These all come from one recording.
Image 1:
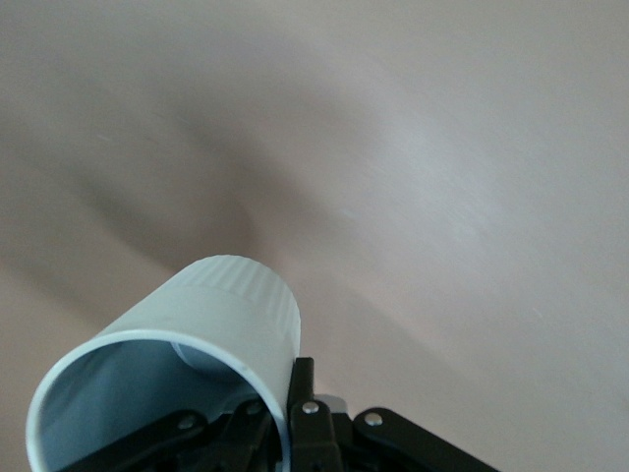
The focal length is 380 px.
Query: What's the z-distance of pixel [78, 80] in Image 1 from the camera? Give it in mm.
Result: About 261 mm.
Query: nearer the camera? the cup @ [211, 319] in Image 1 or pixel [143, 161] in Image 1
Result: The cup @ [211, 319] in Image 1.
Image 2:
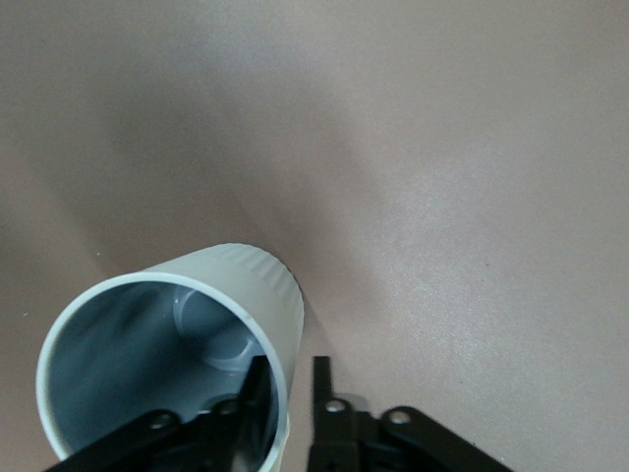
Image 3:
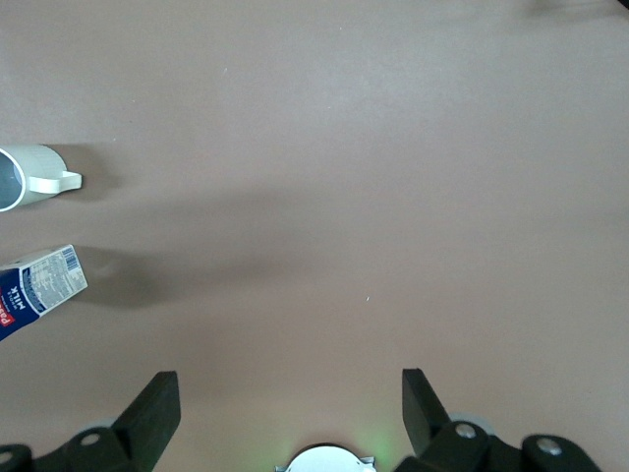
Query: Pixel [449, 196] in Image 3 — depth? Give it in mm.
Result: About 573 mm.
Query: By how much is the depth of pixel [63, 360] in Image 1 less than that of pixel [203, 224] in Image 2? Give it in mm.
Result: 87 mm.
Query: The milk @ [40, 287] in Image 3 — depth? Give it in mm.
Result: About 490 mm.
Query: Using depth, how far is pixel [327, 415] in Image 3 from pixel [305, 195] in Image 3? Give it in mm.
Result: About 395 mm.
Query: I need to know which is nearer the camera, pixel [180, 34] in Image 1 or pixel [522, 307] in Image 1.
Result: Pixel [180, 34] in Image 1.
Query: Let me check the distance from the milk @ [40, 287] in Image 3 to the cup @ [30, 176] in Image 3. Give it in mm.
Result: About 143 mm.
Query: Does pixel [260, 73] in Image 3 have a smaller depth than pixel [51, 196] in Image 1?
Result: No.
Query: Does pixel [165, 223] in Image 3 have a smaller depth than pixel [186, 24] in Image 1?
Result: No.
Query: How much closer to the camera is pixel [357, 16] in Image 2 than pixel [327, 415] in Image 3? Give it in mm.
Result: 483 mm.
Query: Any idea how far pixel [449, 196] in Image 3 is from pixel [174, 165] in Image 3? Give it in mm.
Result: About 409 mm.
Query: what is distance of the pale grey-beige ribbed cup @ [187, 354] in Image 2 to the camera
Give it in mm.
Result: About 211 mm.
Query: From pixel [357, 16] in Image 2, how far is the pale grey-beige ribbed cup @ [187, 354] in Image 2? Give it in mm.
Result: About 199 mm.
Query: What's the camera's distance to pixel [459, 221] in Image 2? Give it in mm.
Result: About 199 mm.
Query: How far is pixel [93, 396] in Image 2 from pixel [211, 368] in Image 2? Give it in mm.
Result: About 71 mm.
